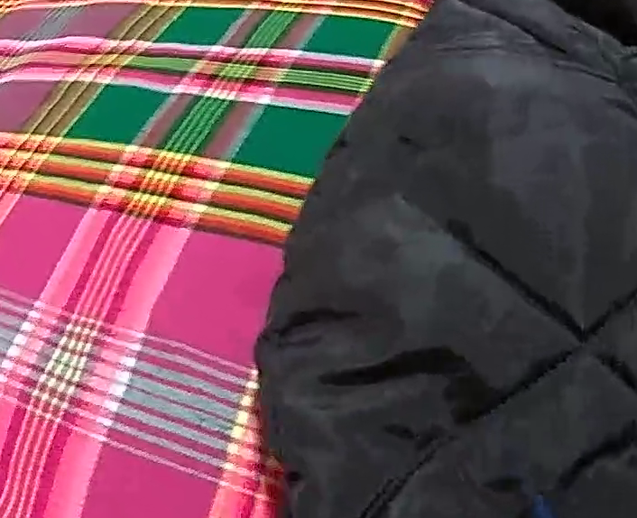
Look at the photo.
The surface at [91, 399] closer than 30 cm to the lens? yes
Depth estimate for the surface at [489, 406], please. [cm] About 11.1 cm.
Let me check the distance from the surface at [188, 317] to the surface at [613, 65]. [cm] 17.1 cm or so.
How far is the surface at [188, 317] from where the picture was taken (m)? I'd estimate 0.160 m.
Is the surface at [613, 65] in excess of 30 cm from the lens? no
